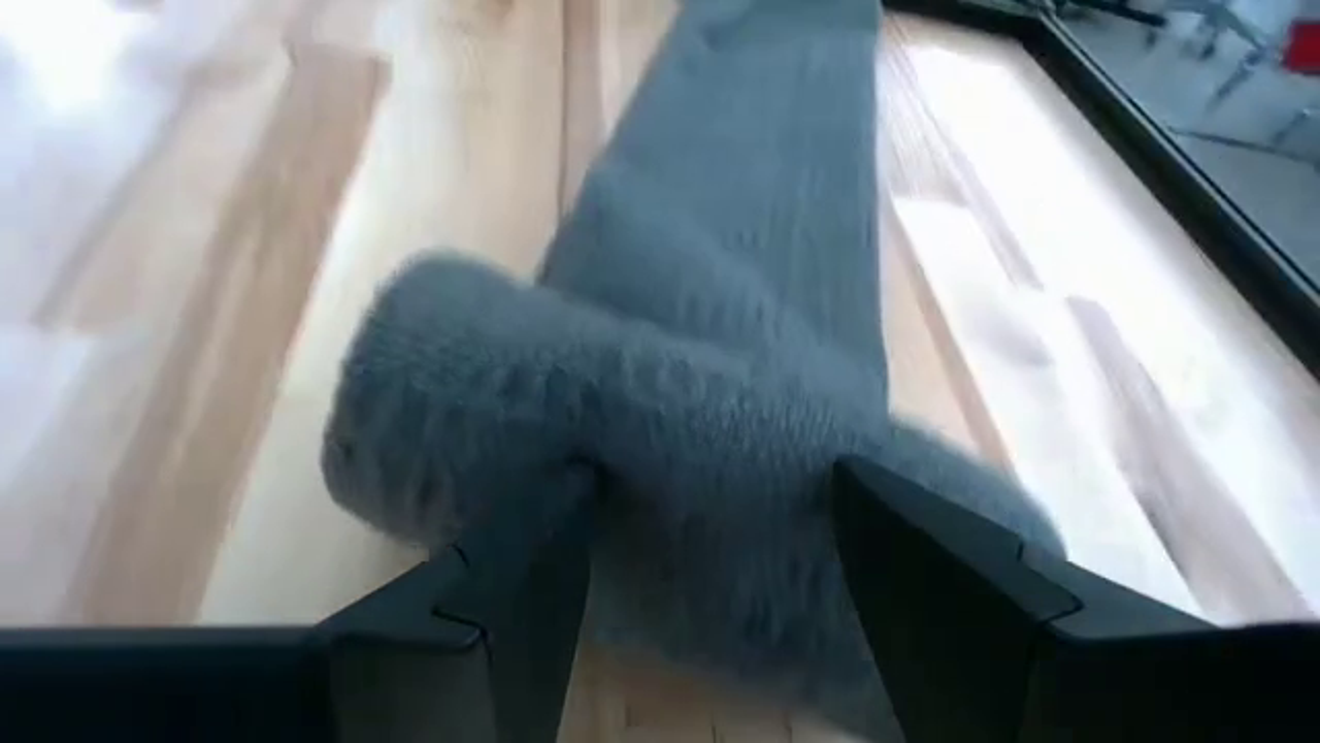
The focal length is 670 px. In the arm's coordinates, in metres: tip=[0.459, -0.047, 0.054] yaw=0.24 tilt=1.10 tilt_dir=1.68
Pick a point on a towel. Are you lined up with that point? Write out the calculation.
Towel: pixel (681, 475)
Where the gripper would land, going straight down: (724, 487)
Gap right in the picture ≈ -0.008 m
Gap up in the picture ≈ 0.000 m
Picture right, in the arm's axes = (cos(yaw), sin(yaw)) = (cos(0.24), sin(0.24)) = (0.971, 0.238)
Picture up, in the arm's axes = (-sin(yaw), cos(yaw)) = (-0.238, 0.971)
Move = gap right × picture right + gap up × picture up = -0.008 × (0.971, 0.238) + 0.000 × (-0.238, 0.971) = (-0.008, -0.002) m
Target = tip + move = (0.459, -0.047) + (-0.008, -0.002) = (0.451, -0.049) m
Distance to move = √((-0.008)² + (-0.002)²) = 0.008 m
Lined up (within 0.02 m)? 0.008 < 0.02, so yes
